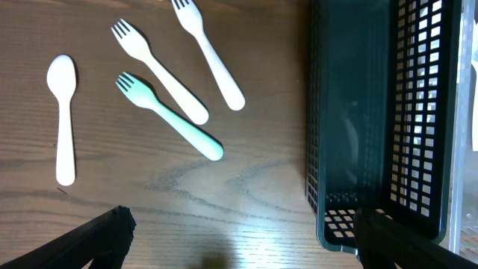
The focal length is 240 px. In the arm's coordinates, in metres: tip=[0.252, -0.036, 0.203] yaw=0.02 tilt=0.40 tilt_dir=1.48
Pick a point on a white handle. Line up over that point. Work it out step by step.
White handle: at (187, 100)
Going straight down, the gripper lands at: (232, 150)
Offset right in the image ≈ -0.056 m
Offset up in the image ≈ 0.062 m
Image right, in the arm's axes = (cos(yaw), sin(yaw)) = (cos(0.02), sin(0.02)) = (1.000, 0.020)
Image up, in the arm's axes = (-sin(yaw), cos(yaw)) = (-0.020, 1.000)
Move = offset right × image right + offset up × image up = -0.056 × (1.000, 0.020) + 0.062 × (-0.020, 1.000) = (-0.057, 0.061) m
New position = tip + move = (0.252, -0.036) + (-0.057, 0.061) = (0.195, 0.025) m
Length of the move = √((-0.057)² + 0.061²) = 0.083 m
Lined up to begin with (within 0.02 m)? 0.083 ≥ 0.02, so no
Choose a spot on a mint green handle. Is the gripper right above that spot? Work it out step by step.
Mint green handle: at (210, 148)
Going straight down, the gripper lands at: (232, 150)
Offset right in the image ≈ -0.027 m
Offset up in the image ≈ 0.004 m
Image right, in the arm's axes = (cos(yaw), sin(yaw)) = (cos(0.02), sin(0.02)) = (1.000, 0.020)
Image up, in the arm's axes = (-sin(yaw), cos(yaw)) = (-0.020, 1.000)
Move = offset right × image right + offset up × image up = -0.027 × (1.000, 0.020) + 0.004 × (-0.020, 1.000) = (-0.027, 0.003) m
New position = tip + move = (0.252, -0.036) + (-0.027, 0.003) = (0.225, -0.033) m
Length of the move = √((-0.027)² + 0.003²) = 0.027 m
Lined up (within 0.02 m)? 0.027 ≥ 0.02, so no
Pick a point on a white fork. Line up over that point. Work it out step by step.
White fork: at (133, 43)
Going straight down, the gripper lands at: (232, 150)
Offset right in the image ≈ -0.119 m
Offset up in the image ≈ 0.129 m
Image right, in the arm's axes = (cos(yaw), sin(yaw)) = (cos(0.02), sin(0.02)) = (1.000, 0.020)
Image up, in the arm's axes = (-sin(yaw), cos(yaw)) = (-0.020, 1.000)
Move = offset right × image right + offset up × image up = -0.119 × (1.000, 0.020) + 0.129 × (-0.020, 1.000) = (-0.122, 0.127) m
New position = tip + move = (0.252, -0.036) + (-0.122, 0.127) = (0.130, 0.091) m
Length of the move = √((-0.122)² + 0.127²) = 0.176 m
Lined up to begin with (within 0.02 m)? 0.176 ≥ 0.02, so no
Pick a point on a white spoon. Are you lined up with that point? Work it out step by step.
White spoon: at (62, 75)
Going straight down, the gripper lands at: (232, 150)
Offset right in the image ≈ -0.206 m
Offset up in the image ≈ 0.092 m
Image right, in the arm's axes = (cos(yaw), sin(yaw)) = (cos(0.02), sin(0.02)) = (1.000, 0.020)
Image up, in the arm's axes = (-sin(yaw), cos(yaw)) = (-0.020, 1.000)
Move = offset right × image right + offset up × image up = -0.206 × (1.000, 0.020) + 0.092 × (-0.020, 1.000) = (-0.208, 0.088) m
New position = tip + move = (0.252, -0.036) + (-0.208, 0.088) = (0.044, 0.052) m
Length of the move = √((-0.208)² + 0.088²) = 0.226 m
Lined up (within 0.02 m)? 0.226 ≥ 0.02, so no
